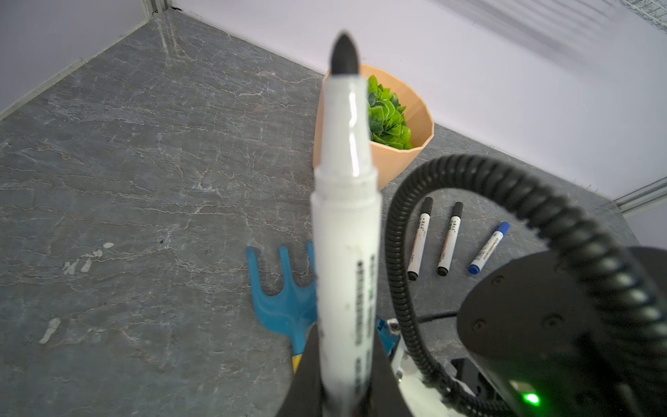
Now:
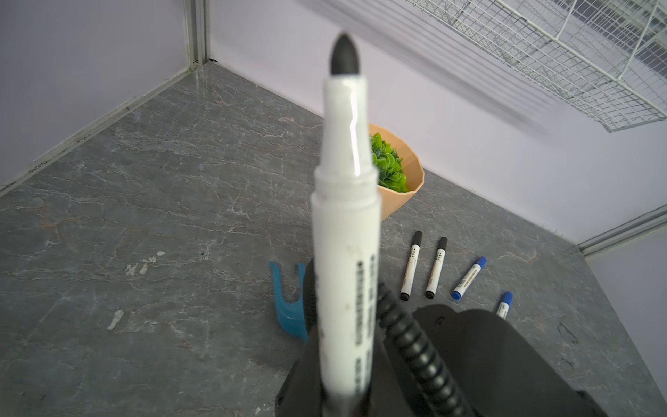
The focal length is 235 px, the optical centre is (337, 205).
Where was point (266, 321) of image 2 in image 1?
[242, 317]
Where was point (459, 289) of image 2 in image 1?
[477, 262]
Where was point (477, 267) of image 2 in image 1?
[499, 235]
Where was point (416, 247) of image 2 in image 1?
[425, 216]
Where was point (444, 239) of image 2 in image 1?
[459, 204]
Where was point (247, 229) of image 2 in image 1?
[218, 208]
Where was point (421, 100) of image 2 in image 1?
[430, 35]
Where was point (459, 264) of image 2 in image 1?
[477, 233]
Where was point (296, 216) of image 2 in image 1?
[279, 189]
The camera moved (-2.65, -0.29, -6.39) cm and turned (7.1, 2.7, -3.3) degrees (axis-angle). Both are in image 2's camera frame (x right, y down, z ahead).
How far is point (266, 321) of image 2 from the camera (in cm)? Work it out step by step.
Same point in image 1: (242, 317)
Lens distortion: small, but non-square pixels can throw off triangulation
Depth by eye ≈ 27.5 cm
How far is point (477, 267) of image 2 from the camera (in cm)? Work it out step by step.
Same point in image 1: (499, 235)
Lens distortion: small
Without the rotation = (499, 235) rotated by (-7.1, -2.7, 3.3) degrees = (484, 273)
Disparity in x = 484 - 477 = 7 px, too small to triangulate
Depth by eye ≈ 45.1 cm
